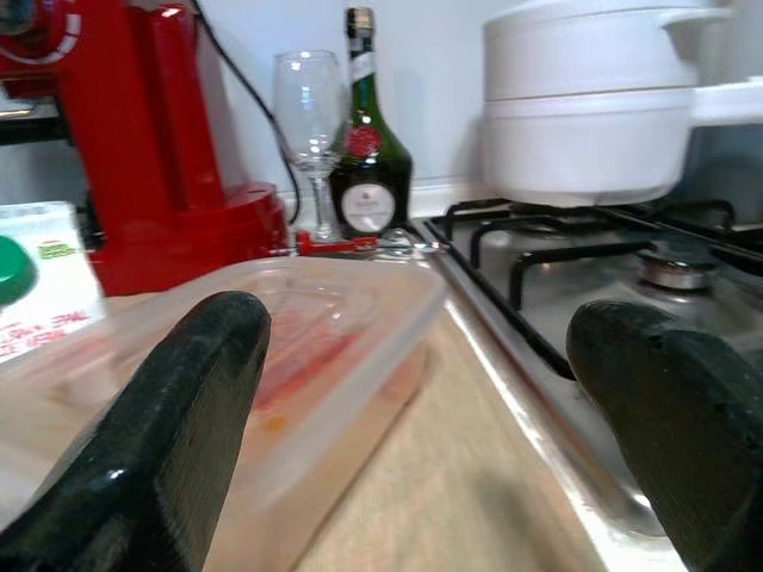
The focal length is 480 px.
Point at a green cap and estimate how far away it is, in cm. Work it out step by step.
Location: (19, 262)
Opposite edges: (18, 244), (18, 299)
Size in the image = 299 − 244 = 55 px
True size ≈ 2.4 cm
Depth = focal length × true size / size in the image = 480 × 2.4 / 55 = 20.9 cm
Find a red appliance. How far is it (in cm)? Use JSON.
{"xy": [115, 60], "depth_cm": 37.5}
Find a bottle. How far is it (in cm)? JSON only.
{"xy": [370, 181], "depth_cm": 52.0}
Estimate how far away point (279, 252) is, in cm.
49.0
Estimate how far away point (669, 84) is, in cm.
40.0
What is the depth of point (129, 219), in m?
0.41
